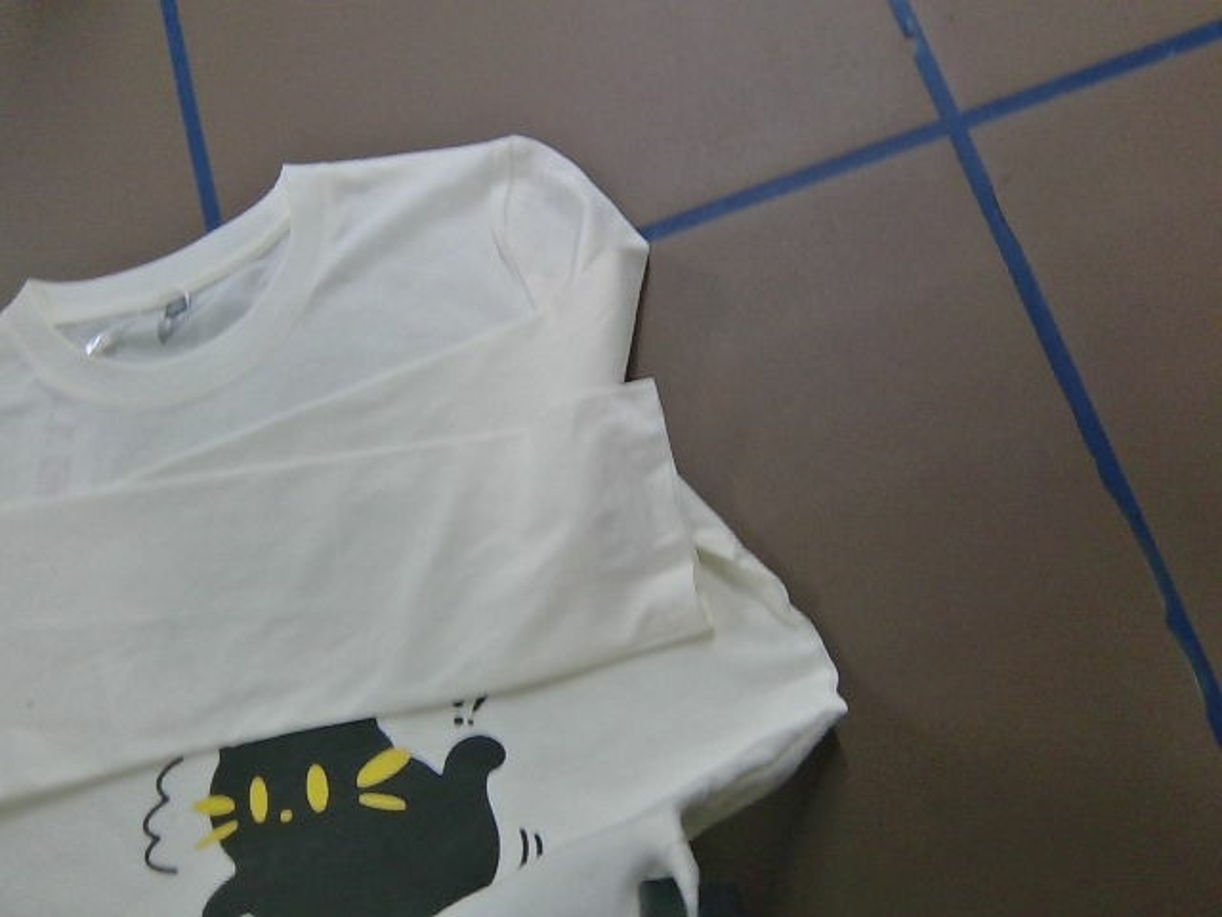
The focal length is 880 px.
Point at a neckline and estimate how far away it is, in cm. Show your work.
Location: (287, 214)
Edge pixels: (35, 373), (318, 247)
Span in the image = sqrt((318 - 35)^2 + (373 - 247)^2) = 310 px
Physical span ≈ 17.6 cm
Distance = focal length * physical span / span in the image = 880 * 17.6 / 310 = 50.0 cm
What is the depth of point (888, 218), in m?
0.444
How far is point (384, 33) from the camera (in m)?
0.515
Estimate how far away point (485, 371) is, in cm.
45.7
